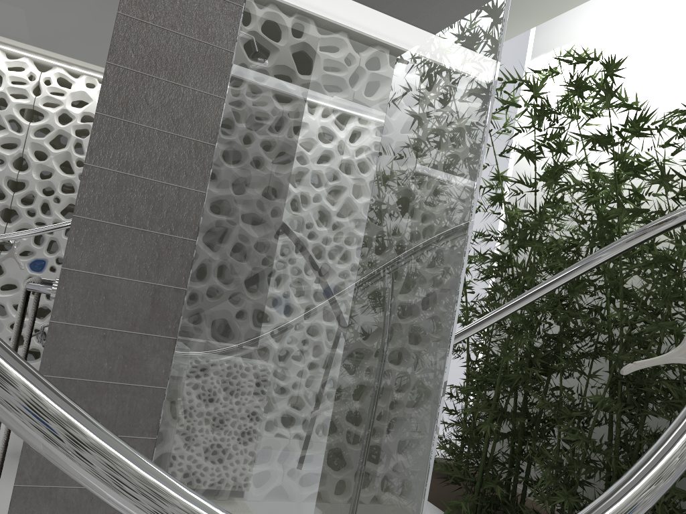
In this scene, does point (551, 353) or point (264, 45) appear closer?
point (264, 45)

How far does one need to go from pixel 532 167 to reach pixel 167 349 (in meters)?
5.33

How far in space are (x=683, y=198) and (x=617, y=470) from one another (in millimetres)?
1891

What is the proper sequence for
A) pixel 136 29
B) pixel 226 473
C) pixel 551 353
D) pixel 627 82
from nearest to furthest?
pixel 136 29
pixel 226 473
pixel 551 353
pixel 627 82

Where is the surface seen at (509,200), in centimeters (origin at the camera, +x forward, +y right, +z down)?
(641, 180, -61)

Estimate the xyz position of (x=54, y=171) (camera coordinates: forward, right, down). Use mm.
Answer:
(5667, -2751, -815)

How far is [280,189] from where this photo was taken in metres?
1.71

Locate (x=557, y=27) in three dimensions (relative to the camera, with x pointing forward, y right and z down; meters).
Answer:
(6.25, 2.26, -2.42)

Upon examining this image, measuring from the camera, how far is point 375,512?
1840 mm

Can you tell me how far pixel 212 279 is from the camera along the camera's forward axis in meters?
1.63

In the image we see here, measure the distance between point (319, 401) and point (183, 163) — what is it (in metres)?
0.79

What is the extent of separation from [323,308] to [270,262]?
22 centimetres

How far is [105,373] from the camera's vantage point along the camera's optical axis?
1.51 metres

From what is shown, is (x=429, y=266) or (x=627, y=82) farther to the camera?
(x=627, y=82)

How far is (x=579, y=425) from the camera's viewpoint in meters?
3.93

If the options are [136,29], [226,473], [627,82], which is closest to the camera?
[136,29]

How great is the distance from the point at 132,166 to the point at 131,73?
242 mm

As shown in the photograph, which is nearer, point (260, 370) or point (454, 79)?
point (260, 370)

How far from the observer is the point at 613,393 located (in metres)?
4.22

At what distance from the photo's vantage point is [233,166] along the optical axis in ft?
5.41

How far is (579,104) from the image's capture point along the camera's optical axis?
16.6 ft

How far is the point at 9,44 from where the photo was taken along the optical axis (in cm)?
545

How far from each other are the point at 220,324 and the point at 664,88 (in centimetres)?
471
